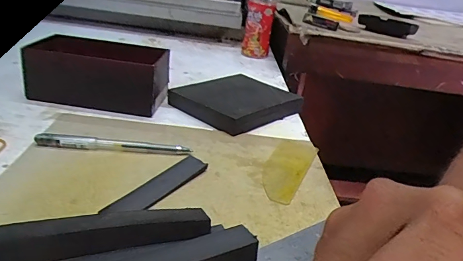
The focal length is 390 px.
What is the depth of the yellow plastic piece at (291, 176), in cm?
39.4
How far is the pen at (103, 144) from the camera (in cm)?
38.0
